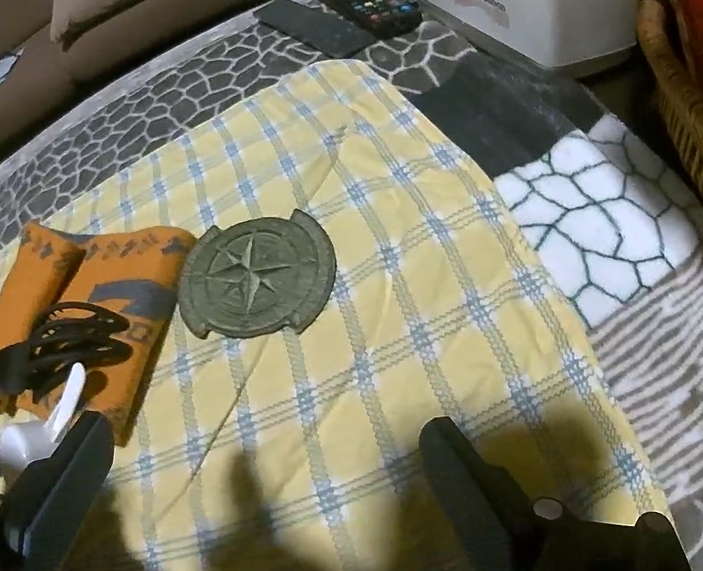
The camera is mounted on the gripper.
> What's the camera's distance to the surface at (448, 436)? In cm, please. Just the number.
10.2
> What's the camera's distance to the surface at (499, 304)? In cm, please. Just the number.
18.1
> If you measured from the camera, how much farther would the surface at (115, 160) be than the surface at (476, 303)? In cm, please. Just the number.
13.7
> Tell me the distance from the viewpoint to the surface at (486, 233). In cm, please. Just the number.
20.0
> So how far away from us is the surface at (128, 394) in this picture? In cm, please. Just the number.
18.5
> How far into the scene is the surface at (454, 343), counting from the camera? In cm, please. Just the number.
17.7
